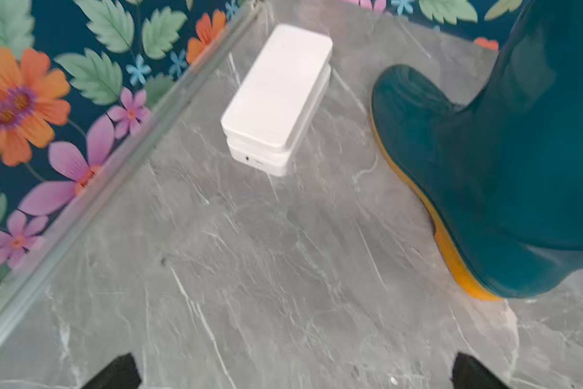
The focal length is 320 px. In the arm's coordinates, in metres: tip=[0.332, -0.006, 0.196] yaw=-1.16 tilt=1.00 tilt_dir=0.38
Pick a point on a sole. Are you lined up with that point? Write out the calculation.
Sole: pixel (472, 286)
Going straight down, the gripper lands at: (293, 384)
Gap right in the picture ≈ 0.154 m
Gap up in the picture ≈ 0.067 m
Picture right, in the arm's axes = (cos(yaw), sin(yaw)) = (cos(-1.16), sin(-1.16)) = (0.399, -0.917)
Picture up, in the arm's axes = (-sin(yaw), cos(yaw)) = (0.917, 0.399)
Move = gap right × picture right + gap up × picture up = 0.154 × (0.399, -0.917) + 0.067 × (0.917, 0.399) = (0.123, -0.114) m
Goal = tip + move = (0.332, -0.006) + (0.123, -0.114) = (0.455, -0.120) m
Length of the move = √(0.123² + (-0.114)²) = 0.168 m
Lined up (within 0.02 m)? 0.168 ≥ 0.02, so no
